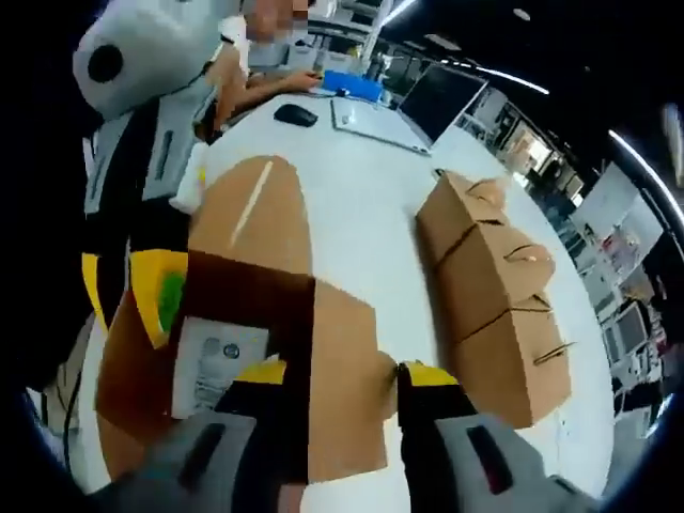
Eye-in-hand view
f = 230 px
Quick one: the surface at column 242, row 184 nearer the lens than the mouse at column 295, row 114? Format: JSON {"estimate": true}
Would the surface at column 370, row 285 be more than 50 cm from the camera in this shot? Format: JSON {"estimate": false}
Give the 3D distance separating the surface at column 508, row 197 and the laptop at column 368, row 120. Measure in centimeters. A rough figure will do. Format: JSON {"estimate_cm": 53}
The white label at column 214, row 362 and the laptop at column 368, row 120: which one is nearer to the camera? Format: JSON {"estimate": "white label"}
